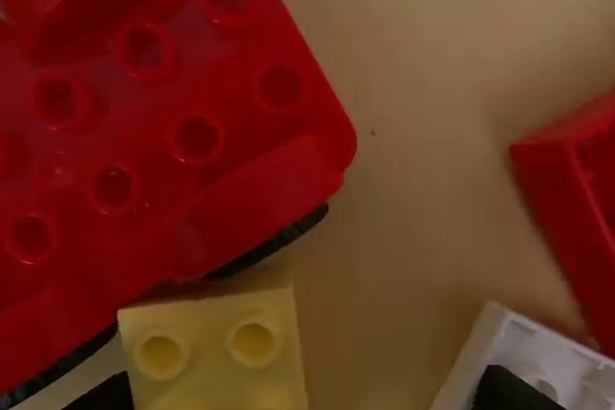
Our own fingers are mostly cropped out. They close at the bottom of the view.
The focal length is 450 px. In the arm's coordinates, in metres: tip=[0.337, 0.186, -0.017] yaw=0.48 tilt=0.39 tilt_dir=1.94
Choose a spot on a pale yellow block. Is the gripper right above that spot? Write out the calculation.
Pale yellow block: at (213, 358)
Going straight down, the gripper lands at: (309, 394)
Error right in the image ≈ -0.018 m
Error up in the image ≈ 0.014 m
Image right, in the arm's axes = (cos(yaw), sin(yaw)) = (cos(0.48), sin(0.48)) = (0.887, 0.462)
Image up, in the arm's axes = (-sin(yaw), cos(yaw)) = (-0.462, 0.887)
Move = error right × image right + error up × image up = -0.018 × (0.887, 0.462) + 0.014 × (-0.462, 0.887) = (-0.022, 0.004) m
Target = tip + move = (0.337, 0.186) + (-0.022, 0.004) = (0.315, 0.190) m
Length of the move = √((-0.022)² + 0.004²) = 0.022 m
Lined up (within 0.02 m)? 0.022 ≥ 0.02, so no
